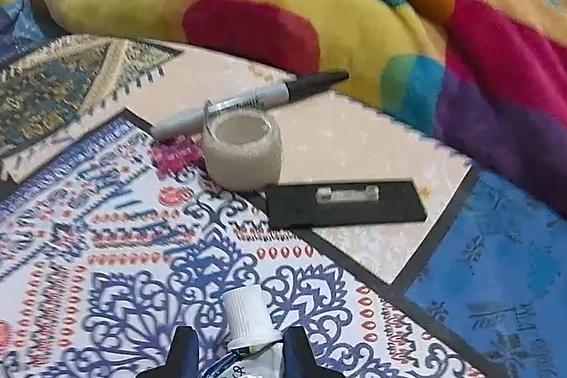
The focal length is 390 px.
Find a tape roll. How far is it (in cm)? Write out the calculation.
Position in the image: (244, 151)
Opposite edges: (204, 157), (281, 144)
Size in pixels = sqrt((281 - 204)^2 + (157 - 144)^2) = 78 px
Real size: about 3.6 cm
Depth = focal length * real size / size in pixels = 390 * 3.6 / 78 = 18.0 cm
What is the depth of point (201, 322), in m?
0.15
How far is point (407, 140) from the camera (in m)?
0.20
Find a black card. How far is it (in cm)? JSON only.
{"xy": [331, 202], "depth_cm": 17.2}
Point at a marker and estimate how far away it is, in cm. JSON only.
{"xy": [275, 94], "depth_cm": 21.5}
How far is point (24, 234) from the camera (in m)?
0.18
